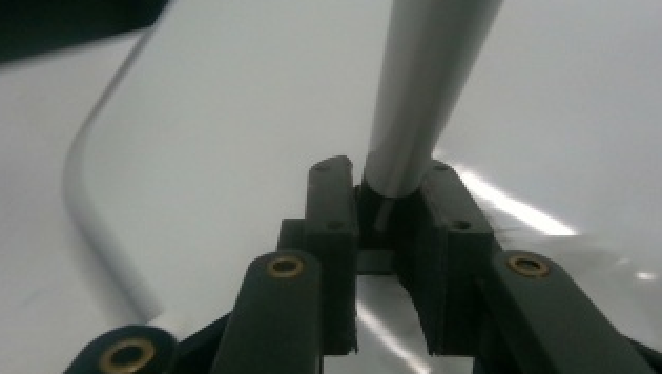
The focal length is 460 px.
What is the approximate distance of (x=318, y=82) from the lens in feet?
0.478

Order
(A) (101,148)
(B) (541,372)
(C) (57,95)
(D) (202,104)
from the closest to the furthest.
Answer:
(B) (541,372) < (D) (202,104) < (A) (101,148) < (C) (57,95)

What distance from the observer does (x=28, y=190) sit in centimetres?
24.6

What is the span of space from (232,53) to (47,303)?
0.129 meters

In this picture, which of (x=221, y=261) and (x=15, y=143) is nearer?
(x=221, y=261)

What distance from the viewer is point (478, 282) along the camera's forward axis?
0.074 m

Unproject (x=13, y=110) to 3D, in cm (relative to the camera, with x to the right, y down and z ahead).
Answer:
(-21.2, -5.2, 30.5)

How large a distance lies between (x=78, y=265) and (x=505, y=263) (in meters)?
0.196

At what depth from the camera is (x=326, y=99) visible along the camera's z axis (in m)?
0.142

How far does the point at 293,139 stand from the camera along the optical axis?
0.144 metres

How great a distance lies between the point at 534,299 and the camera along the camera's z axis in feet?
0.205

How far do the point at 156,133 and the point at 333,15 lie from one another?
85 mm

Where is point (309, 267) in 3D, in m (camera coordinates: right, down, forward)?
(-0.003, 0.013, 0.072)

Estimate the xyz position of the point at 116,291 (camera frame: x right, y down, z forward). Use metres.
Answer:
(-0.091, 0.044, 0.196)

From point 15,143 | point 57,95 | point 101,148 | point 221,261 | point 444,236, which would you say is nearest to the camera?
point 444,236

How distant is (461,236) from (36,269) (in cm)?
20.2

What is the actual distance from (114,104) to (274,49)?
0.090 metres

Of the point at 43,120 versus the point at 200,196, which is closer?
the point at 200,196

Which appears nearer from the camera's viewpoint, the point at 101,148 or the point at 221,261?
the point at 221,261

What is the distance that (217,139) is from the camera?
163 mm

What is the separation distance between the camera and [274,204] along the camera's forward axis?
5.54 inches

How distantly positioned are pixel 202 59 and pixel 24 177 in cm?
14.5

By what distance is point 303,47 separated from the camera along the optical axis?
0.154 meters
